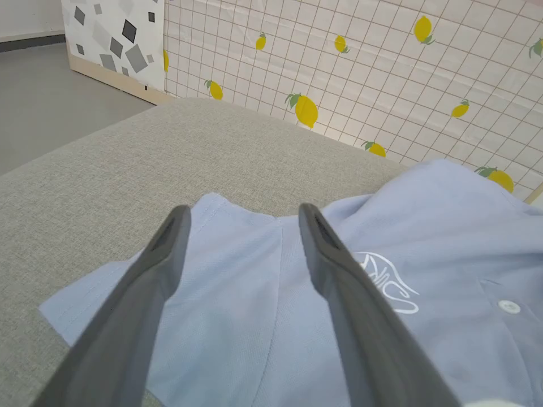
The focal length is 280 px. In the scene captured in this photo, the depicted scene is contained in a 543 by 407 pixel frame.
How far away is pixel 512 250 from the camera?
246mm

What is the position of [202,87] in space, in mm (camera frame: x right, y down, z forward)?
(-257, -434, 994)

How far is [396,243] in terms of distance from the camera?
24.2 cm

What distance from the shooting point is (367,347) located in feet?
0.201

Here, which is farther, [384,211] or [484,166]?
[484,166]

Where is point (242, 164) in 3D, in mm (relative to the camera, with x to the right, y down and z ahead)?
(-31, -43, 298)

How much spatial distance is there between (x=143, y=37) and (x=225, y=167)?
0.987m

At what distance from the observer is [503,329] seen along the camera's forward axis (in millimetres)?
199

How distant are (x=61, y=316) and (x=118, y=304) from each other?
0.129m

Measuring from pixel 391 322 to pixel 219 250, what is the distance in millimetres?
148

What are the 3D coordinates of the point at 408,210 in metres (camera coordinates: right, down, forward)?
(0.122, 0.006, 0.265)

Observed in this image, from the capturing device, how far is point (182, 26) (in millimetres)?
888

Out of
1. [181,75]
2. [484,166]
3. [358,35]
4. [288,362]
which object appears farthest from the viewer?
[181,75]

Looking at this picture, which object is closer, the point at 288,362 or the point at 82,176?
the point at 288,362

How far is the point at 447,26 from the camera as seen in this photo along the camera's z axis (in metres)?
0.691

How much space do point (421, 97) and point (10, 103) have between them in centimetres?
140.5

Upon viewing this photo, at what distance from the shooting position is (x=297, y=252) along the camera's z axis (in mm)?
217

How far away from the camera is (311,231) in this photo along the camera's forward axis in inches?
3.64

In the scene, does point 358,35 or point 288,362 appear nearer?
point 288,362

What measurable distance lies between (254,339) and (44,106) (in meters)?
1.240

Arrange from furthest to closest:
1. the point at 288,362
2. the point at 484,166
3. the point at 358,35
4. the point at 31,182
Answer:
the point at 484,166, the point at 358,35, the point at 31,182, the point at 288,362

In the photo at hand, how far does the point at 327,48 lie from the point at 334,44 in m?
0.021

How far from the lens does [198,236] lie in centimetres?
20.9
